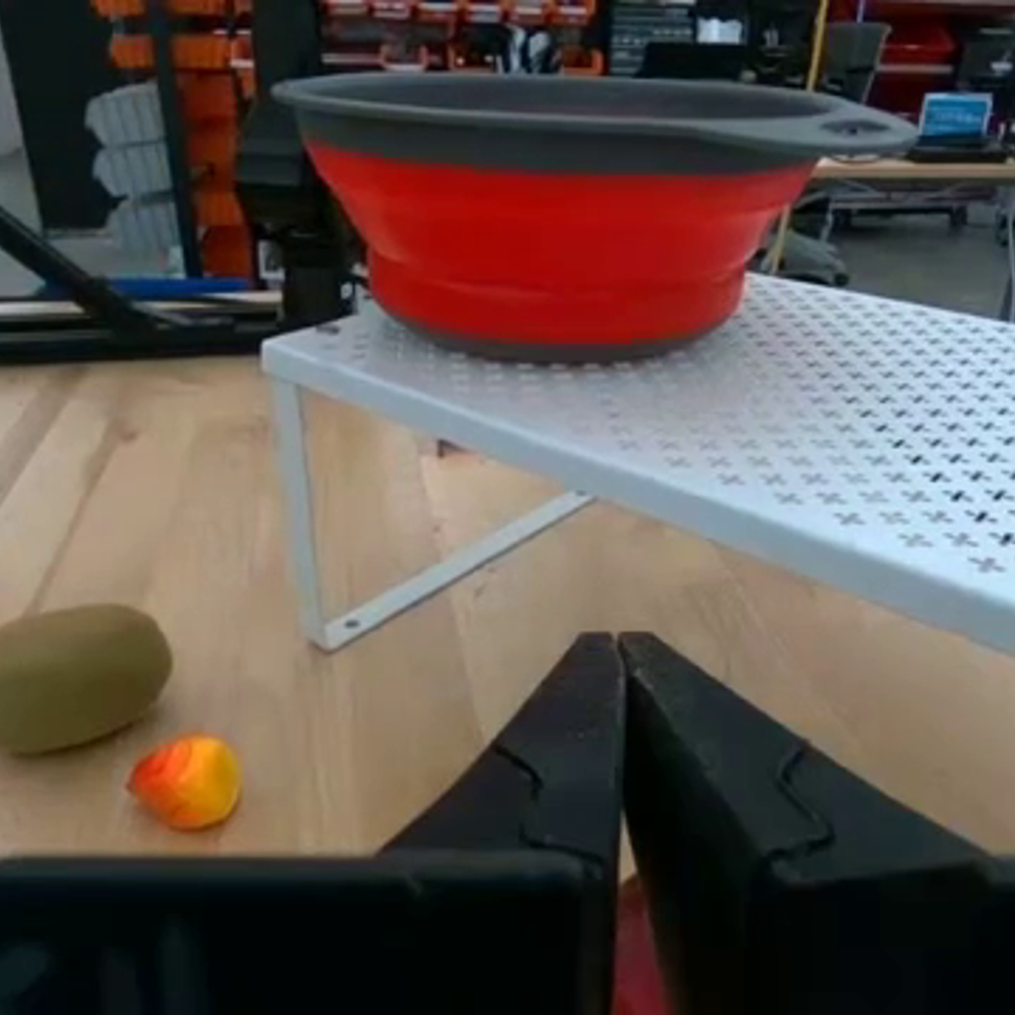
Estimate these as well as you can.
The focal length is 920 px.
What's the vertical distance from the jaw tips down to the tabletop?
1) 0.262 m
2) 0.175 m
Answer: 2) 0.175 m
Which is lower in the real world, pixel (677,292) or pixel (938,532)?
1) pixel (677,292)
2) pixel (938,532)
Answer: 2) pixel (938,532)
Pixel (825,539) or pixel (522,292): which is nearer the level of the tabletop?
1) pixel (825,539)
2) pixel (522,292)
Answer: 1) pixel (825,539)
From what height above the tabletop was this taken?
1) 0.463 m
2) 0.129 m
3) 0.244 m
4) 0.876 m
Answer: 3) 0.244 m
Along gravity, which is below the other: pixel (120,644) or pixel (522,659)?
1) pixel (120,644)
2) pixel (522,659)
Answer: 2) pixel (522,659)
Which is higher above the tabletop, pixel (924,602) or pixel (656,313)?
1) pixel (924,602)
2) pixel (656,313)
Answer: 2) pixel (656,313)
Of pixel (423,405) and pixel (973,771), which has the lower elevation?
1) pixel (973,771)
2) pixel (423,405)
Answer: 1) pixel (973,771)
